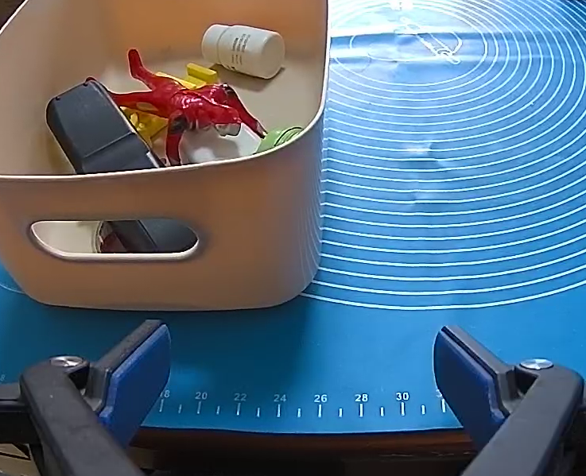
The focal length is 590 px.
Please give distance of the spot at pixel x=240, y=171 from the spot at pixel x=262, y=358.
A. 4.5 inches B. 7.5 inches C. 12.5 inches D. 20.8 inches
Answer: A
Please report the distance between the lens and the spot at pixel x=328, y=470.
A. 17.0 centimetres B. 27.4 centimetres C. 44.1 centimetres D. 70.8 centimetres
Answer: B
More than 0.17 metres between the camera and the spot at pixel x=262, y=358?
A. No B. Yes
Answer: B
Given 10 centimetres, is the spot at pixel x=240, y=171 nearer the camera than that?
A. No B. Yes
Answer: A
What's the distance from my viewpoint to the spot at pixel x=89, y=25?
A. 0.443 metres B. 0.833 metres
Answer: A
